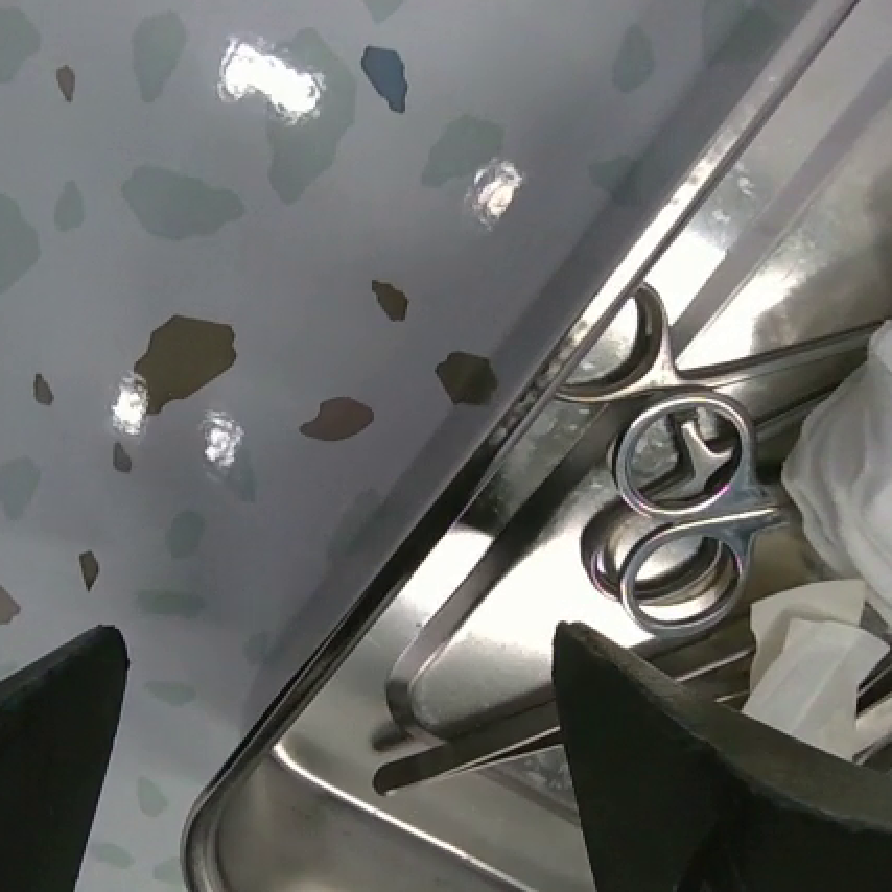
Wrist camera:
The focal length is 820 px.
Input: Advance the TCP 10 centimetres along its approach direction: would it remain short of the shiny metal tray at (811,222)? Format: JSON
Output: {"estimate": false}
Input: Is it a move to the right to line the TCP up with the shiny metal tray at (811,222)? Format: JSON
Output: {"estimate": true}
